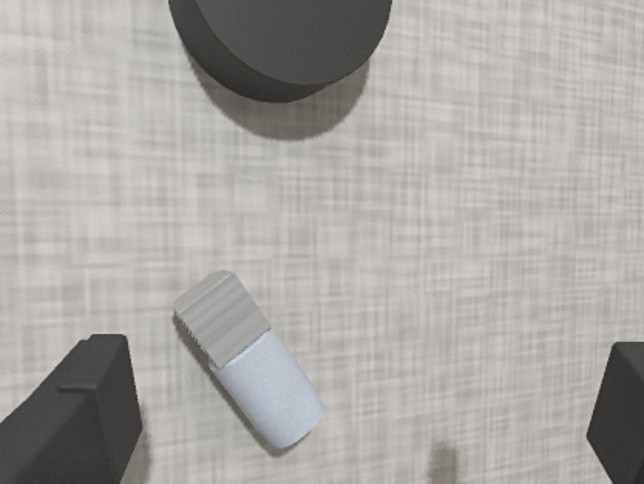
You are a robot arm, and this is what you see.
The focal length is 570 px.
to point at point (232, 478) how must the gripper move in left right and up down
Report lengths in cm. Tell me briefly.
Translate 3.2 centimeters to the left and 5.6 centimeters down.
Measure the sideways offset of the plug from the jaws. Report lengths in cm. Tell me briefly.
2.5 centimeters to the left or so.
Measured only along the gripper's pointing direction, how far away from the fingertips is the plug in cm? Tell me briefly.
Looks like 3.1 centimeters.
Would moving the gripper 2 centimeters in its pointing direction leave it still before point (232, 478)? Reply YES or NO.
YES
